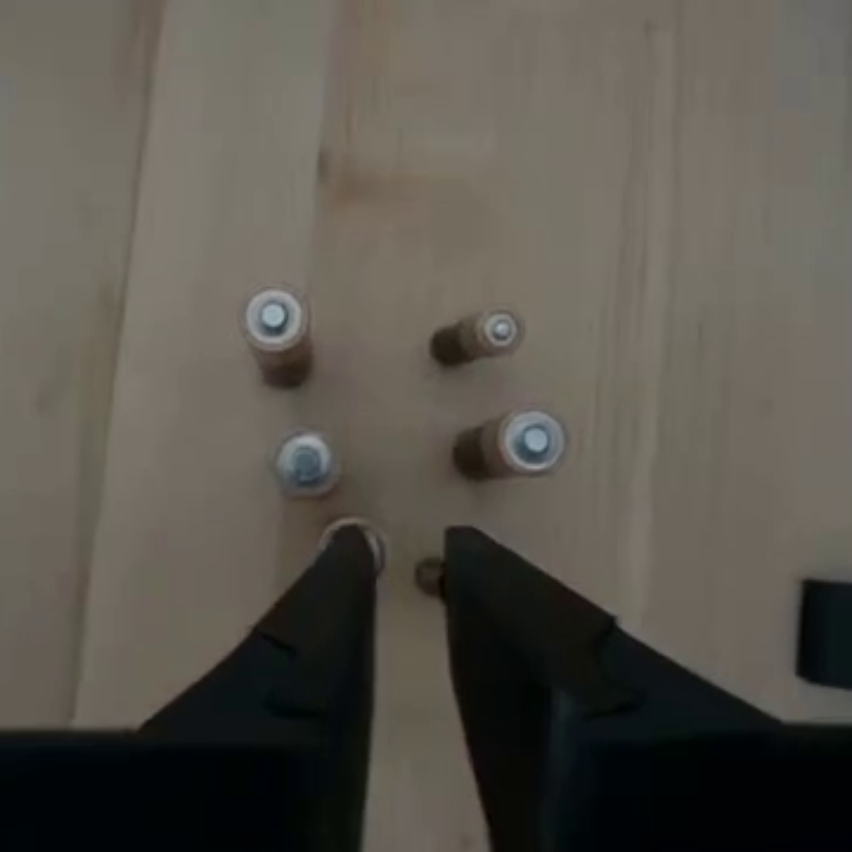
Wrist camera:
Is the copper-topped battery @ (486, 334) located right of the jaws in this frame?

Yes

Is the dark copper-ended battery @ (275, 320) located left or right of the gripper in the camera view?

left

Would the fingertips undershoot the level of the copper-topped battery @ (486, 334) were the gripper moved 8 cm forward along its axis?

No

Does a 2 cm forward stroke of the gripper carry the fingertips past the dark copper-ended battery @ (275, 320)?

No

